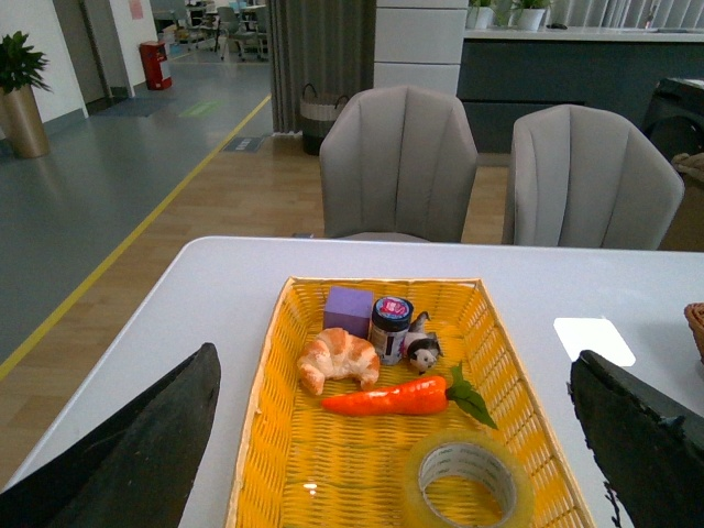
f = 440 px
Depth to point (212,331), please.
~24.3 inches.

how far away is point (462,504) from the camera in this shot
~15.8 inches.

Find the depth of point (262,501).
~14.5 inches.

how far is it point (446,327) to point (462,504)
~9.9 inches.

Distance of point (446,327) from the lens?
~24.0 inches.

